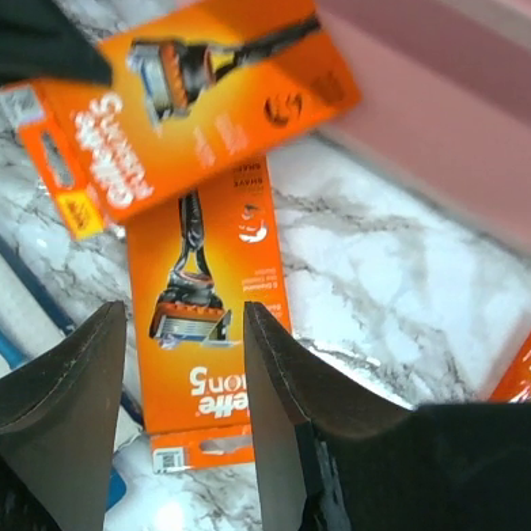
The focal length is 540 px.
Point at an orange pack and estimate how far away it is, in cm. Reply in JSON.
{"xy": [235, 72], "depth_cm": 32.3}
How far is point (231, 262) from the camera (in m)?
0.348
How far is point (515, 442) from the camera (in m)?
0.032
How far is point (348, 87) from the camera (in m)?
0.337
